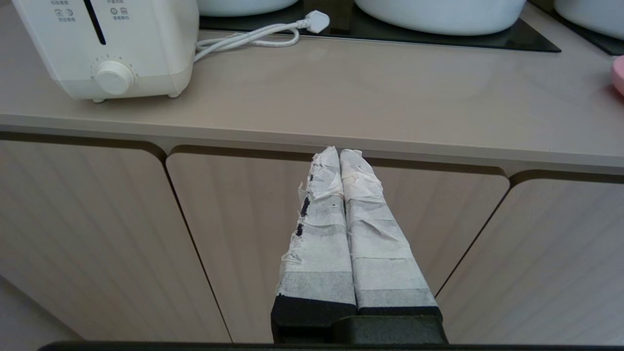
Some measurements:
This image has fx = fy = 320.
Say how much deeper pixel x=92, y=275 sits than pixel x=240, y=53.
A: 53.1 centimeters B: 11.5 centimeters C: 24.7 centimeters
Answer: B
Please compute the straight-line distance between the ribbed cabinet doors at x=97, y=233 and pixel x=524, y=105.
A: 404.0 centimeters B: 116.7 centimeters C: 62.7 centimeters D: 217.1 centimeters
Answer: C
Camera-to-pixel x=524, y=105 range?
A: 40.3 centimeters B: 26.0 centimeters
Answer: A
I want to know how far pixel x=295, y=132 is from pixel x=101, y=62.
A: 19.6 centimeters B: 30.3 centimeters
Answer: A
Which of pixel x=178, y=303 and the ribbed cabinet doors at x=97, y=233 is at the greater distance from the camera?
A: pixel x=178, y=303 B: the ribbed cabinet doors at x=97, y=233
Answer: A
